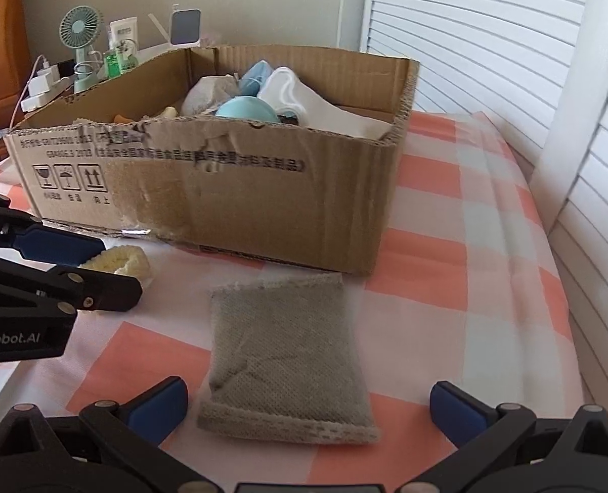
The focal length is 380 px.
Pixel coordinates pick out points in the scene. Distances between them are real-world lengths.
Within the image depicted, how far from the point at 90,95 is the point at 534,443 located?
0.352 m

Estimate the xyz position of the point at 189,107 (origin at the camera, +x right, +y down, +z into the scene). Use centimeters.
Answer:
(-9.5, -11.8, 29.2)

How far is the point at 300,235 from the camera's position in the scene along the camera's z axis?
0.181m

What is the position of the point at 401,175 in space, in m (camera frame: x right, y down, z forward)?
(0.074, -0.055, 0.279)

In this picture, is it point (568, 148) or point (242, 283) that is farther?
point (568, 148)

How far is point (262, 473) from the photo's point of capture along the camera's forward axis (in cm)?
11.7

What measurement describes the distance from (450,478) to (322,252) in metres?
0.133

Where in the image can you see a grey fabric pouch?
[285, 361]

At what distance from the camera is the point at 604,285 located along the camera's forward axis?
22.7cm

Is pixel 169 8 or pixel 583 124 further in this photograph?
pixel 169 8

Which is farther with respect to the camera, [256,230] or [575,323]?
[575,323]

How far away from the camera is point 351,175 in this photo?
15.2 cm

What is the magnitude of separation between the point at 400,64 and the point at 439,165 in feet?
0.385

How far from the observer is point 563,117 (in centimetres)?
25.6

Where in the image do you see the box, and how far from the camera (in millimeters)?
(247, 187), 170 millimeters

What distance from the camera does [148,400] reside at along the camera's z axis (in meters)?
0.105

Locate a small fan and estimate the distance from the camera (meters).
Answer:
(80, 30), 0.619 meters

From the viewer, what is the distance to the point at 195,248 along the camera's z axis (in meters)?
0.210

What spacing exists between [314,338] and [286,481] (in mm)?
62

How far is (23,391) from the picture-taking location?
0.444 feet
